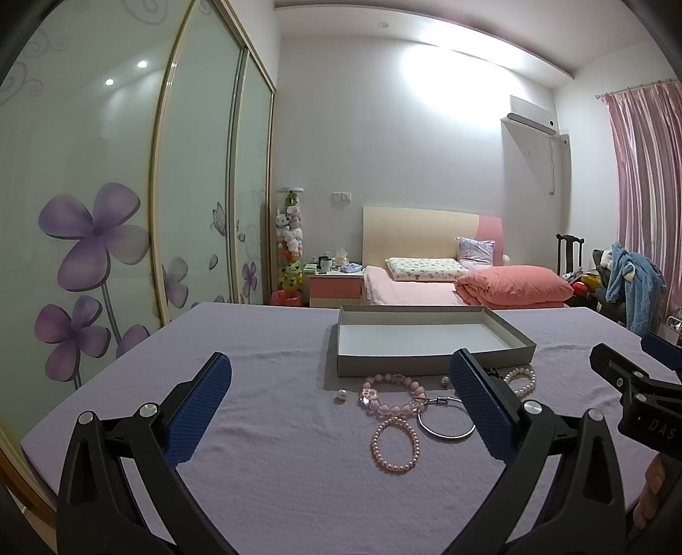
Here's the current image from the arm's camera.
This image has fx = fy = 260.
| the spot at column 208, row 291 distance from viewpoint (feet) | 4.3 |
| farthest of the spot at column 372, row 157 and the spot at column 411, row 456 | spot at column 372, row 157 |
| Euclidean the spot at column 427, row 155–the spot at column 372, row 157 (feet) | 1.8 |
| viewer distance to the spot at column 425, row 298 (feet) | 5.3 |
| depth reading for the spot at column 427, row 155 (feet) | 7.4 |
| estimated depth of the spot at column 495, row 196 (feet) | 7.6 |
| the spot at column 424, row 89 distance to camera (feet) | 6.8 |
